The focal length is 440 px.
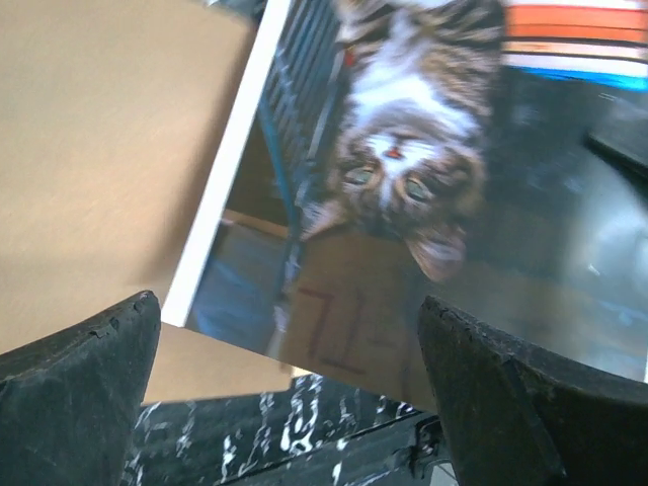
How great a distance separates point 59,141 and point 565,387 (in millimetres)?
299

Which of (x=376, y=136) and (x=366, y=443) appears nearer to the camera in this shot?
(x=376, y=136)

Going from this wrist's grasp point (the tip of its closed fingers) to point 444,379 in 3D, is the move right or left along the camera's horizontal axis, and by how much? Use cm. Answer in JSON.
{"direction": "right", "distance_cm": 4.7}

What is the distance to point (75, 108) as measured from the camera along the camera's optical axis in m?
0.271

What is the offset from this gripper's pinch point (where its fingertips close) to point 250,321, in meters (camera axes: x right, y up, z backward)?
(-0.034, -0.030, -0.126)

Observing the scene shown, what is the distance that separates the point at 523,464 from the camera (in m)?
0.085

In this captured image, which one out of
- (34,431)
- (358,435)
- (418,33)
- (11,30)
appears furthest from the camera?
(358,435)

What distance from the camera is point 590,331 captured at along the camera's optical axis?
245mm

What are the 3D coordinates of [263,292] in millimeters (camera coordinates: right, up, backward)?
(-39, -31, -277)

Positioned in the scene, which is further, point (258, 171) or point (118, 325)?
point (258, 171)

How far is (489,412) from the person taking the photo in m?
0.099

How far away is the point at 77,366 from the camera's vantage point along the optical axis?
3.55 inches

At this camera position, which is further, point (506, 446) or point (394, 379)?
point (394, 379)

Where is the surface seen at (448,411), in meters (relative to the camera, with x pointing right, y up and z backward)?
(0.035, -0.048, -0.125)

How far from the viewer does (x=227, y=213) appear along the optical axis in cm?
29.2

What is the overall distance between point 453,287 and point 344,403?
0.274m

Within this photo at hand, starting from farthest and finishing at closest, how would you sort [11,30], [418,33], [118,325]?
1. [418,33]
2. [11,30]
3. [118,325]

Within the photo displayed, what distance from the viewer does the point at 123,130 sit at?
29.1cm

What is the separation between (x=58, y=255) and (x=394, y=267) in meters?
0.219

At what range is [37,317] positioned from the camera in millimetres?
277

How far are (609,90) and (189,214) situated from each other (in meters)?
0.287

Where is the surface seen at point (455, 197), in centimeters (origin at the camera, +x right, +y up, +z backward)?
(7.9, 2.7, -27.0)

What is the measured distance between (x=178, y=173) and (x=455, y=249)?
0.202 meters

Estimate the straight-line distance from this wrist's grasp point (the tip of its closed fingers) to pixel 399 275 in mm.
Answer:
129

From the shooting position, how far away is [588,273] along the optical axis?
9.89 inches

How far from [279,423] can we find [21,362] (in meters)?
0.380

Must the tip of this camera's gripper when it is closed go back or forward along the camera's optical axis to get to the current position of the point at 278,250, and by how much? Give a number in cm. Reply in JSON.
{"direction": "forward", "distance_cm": 13.2}
